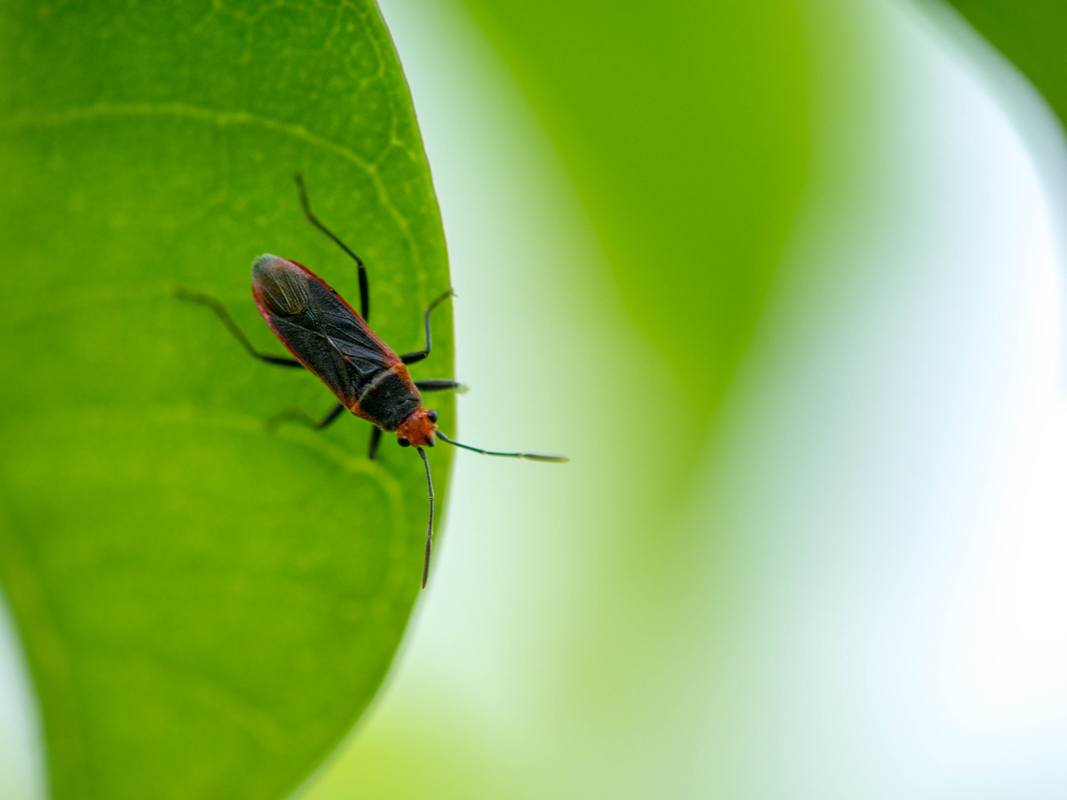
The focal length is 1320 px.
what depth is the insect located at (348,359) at Approx. 2.6 in
